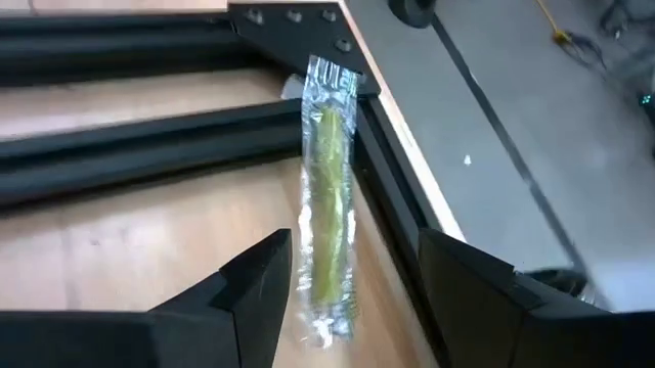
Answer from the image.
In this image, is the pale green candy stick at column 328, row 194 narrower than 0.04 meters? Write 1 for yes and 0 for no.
1
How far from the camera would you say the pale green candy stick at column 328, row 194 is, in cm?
13.7 centimeters
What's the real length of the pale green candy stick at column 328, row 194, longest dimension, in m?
0.125 meters
